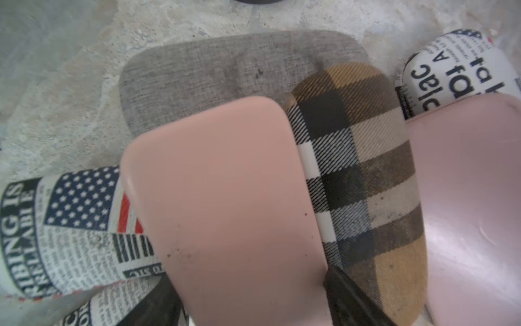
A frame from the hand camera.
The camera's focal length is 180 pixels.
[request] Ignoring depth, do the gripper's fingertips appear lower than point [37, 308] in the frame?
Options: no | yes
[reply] no
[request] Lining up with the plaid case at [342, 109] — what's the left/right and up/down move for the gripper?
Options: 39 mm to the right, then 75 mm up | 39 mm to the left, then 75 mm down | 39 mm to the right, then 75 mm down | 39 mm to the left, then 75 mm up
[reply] 39 mm to the right, then 75 mm up
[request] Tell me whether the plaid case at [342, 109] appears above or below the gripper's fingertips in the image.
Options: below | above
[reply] above
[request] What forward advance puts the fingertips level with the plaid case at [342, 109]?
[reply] 20 mm
